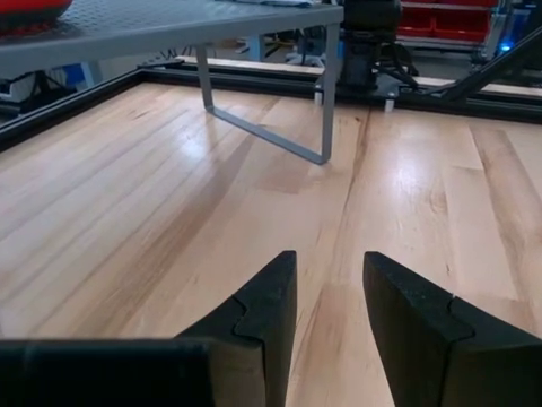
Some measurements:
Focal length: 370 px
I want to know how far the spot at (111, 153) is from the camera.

It's about 43 cm away.

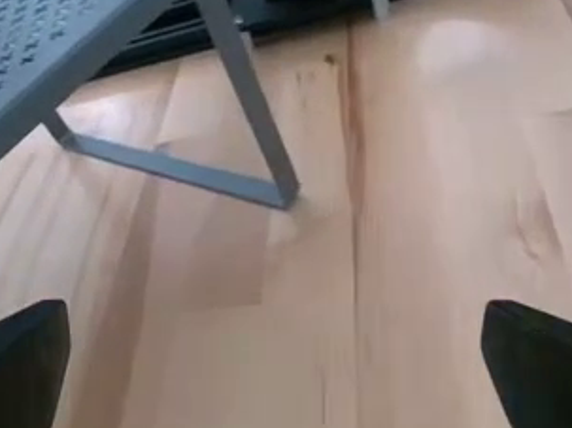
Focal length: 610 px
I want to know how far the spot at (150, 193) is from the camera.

It's about 39 cm away.

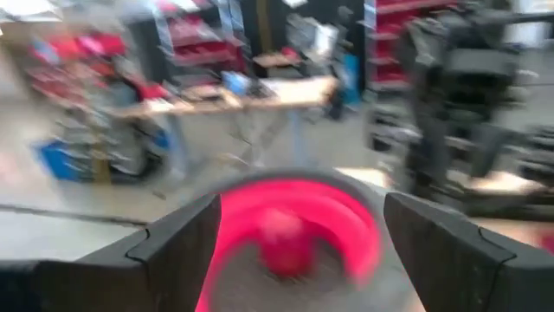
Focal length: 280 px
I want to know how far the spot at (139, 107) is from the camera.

It's about 228 cm away.

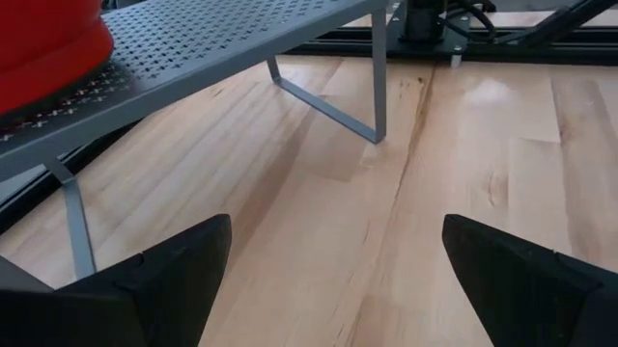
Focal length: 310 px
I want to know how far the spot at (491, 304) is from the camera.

It's about 8 cm away.

